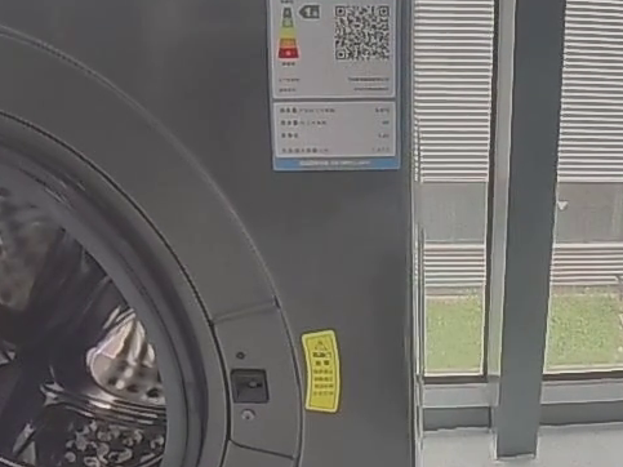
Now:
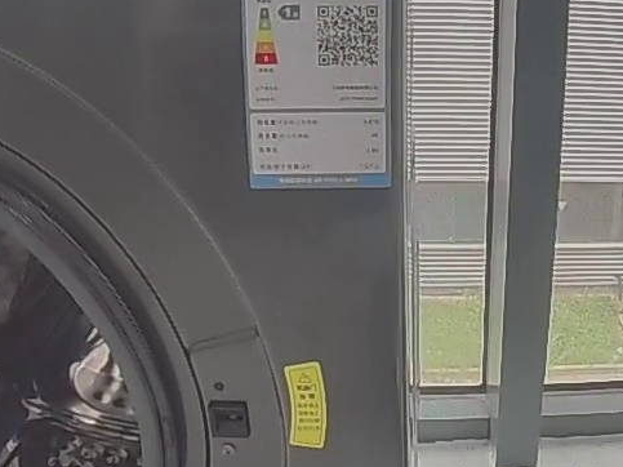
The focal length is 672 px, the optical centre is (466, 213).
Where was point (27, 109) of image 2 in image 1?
[68, 98]
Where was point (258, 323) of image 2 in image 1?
[279, 295]
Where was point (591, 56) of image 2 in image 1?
[587, 56]
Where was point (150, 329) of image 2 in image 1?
[176, 302]
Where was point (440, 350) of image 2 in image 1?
[443, 348]
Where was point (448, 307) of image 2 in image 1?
[451, 307]
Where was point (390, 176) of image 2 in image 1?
[399, 163]
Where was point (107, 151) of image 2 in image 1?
[142, 137]
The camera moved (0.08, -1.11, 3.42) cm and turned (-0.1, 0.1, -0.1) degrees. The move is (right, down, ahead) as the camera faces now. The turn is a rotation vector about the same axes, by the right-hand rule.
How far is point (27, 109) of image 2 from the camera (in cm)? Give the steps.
In image 1: (68, 98)
Lens distortion: too large to triangulate
Estimated depth ≈ 29.2 cm
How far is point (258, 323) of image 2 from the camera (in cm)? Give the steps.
In image 1: (279, 295)
Lens distortion: too large to triangulate
Estimated depth ≈ 33.3 cm
